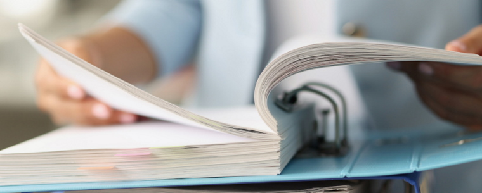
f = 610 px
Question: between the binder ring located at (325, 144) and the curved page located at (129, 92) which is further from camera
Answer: The binder ring is deeper.

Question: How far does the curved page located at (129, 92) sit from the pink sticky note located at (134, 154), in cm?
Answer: They're about 4.2 centimetres apart.

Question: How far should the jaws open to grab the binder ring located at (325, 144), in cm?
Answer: Approximately 4.5 centimetres.

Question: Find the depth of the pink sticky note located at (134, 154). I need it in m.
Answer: Roughly 0.410 metres from the viewpoint.

